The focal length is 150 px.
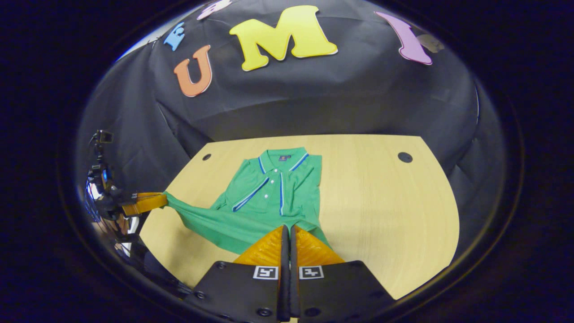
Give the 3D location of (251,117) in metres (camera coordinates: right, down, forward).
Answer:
(-0.157, -0.234, 0.580)

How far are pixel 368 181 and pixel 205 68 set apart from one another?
80.0 cm

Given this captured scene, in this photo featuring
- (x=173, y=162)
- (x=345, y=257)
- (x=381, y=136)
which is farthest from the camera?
(x=173, y=162)

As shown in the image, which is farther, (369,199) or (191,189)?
(191,189)

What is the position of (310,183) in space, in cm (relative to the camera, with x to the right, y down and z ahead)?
(6.2, 5.6, 37.5)

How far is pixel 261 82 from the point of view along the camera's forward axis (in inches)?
17.42

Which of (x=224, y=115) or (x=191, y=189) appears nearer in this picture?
(x=191, y=189)

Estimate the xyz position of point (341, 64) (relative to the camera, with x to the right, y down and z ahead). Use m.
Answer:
(0.170, -0.357, 0.316)

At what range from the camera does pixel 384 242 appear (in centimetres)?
20.4

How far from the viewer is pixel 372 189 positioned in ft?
1.03

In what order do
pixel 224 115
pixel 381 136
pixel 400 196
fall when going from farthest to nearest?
pixel 224 115, pixel 381 136, pixel 400 196

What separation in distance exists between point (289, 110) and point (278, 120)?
7.9 centimetres

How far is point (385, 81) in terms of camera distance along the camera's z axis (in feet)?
1.00

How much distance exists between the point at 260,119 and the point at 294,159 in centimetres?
26.9

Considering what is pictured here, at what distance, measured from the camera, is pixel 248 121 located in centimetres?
59.9

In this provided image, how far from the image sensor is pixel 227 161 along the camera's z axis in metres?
0.57

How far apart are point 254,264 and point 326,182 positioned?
1.073 ft

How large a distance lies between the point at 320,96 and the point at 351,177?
0.32 meters

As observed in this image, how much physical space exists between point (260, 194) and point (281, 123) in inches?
13.66

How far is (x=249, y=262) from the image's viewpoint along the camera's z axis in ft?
0.24

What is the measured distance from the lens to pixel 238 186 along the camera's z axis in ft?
1.37

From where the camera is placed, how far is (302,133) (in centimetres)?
58.7

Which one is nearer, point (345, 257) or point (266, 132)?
point (345, 257)
